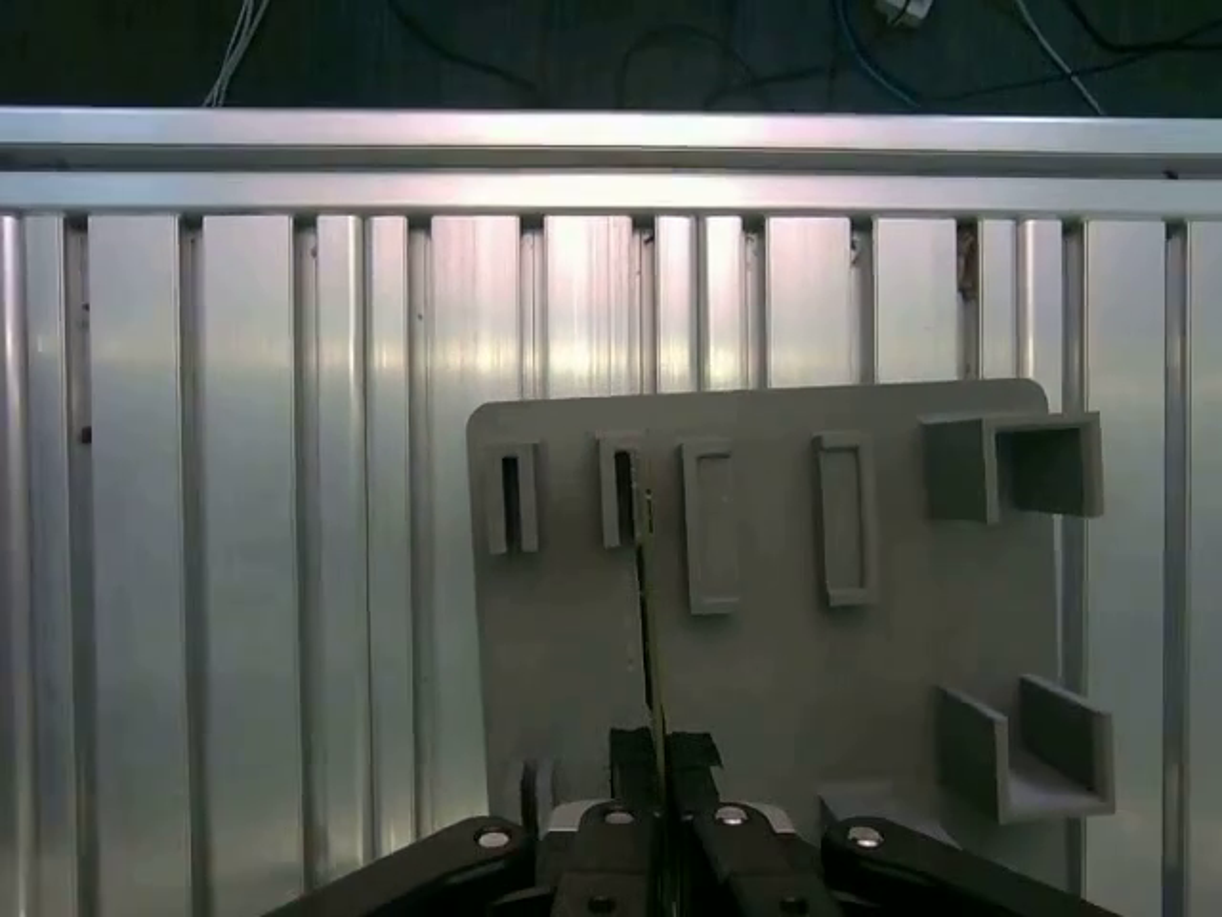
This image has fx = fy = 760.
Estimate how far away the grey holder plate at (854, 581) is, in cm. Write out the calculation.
Physical size ≈ 20.5 cm
Edge pixels: (482, 651), (1056, 629)
Size in pixels = √((1056 − 482)² + (651 − 629)²) = 574 px
Distance from the camera = focal length × physical size ÷ size in pixels = 760 × 20.5 ÷ 574 = 27.1 cm
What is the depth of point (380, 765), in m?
0.27
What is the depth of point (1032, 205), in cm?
27.5
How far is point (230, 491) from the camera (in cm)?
26.6
